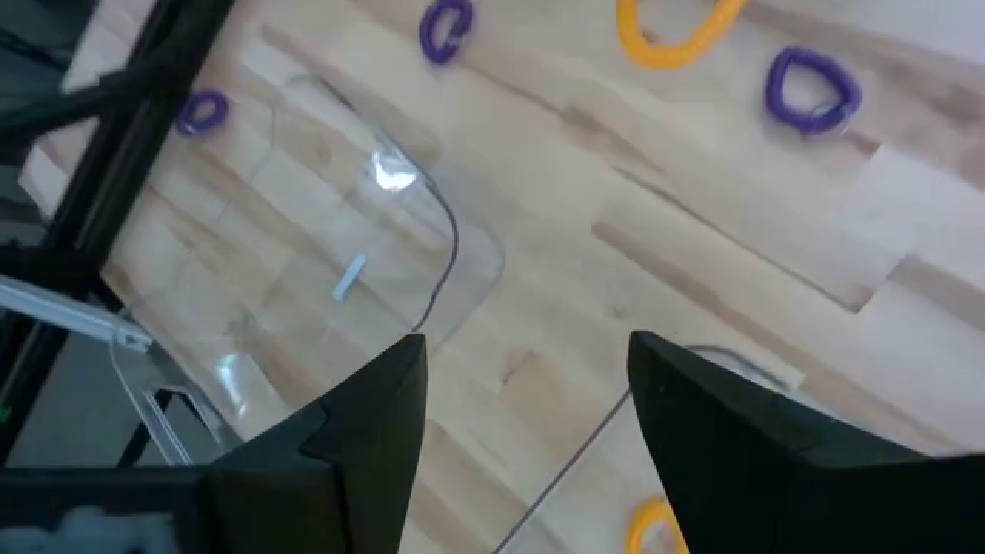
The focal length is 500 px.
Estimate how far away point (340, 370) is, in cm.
40.8
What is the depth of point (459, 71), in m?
0.382
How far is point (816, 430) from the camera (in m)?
0.064
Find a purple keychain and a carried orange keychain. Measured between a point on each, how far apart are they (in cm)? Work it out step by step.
Purple keychain: at (808, 122), depth ~ 28.8 cm
Carried orange keychain: at (657, 56), depth ~ 32.9 cm
Offset across the image ~ 9.3 cm
Depth offset = 32.9 - 28.8 = 4.1 cm
Total distance = sqrt(offset across the image**2 + depth offset**2) = sqrt(9.3**2 + 4.1**2) = 10.2 cm
